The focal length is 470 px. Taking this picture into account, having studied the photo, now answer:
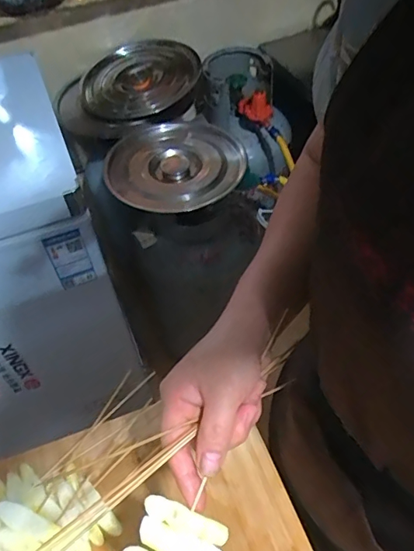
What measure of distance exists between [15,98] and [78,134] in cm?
32.6

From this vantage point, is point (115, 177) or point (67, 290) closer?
point (67, 290)

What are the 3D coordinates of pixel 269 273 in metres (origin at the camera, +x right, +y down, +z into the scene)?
(0.051, -0.001, 0.380)

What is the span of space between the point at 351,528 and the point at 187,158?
0.863 metres

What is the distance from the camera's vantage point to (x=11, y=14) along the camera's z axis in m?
1.196

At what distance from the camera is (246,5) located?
56.23 inches

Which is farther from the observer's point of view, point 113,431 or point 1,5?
point 1,5

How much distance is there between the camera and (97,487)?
444 millimetres

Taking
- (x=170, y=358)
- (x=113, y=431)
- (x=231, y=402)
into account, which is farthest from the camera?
(x=170, y=358)

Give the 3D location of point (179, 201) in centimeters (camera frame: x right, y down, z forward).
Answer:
(-5.8, -15.4, 98.8)

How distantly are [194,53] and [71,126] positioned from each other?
40.4 centimetres

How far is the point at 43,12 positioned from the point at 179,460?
1.248 metres

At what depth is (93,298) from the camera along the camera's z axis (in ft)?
3.175

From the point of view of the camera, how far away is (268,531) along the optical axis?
0.431m

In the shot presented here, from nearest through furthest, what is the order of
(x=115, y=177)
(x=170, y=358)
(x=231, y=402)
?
1. (x=231, y=402)
2. (x=115, y=177)
3. (x=170, y=358)

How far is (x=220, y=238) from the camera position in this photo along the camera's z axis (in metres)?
1.119

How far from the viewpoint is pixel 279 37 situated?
159.3cm

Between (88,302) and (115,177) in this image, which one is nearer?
(88,302)

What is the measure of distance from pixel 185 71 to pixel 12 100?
1.637ft

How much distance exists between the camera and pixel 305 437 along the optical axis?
1.365 feet

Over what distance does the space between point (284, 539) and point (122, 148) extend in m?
0.908

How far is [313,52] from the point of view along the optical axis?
171.1cm

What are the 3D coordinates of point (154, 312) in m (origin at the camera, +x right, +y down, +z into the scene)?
(-0.169, 0.119, 1.506)
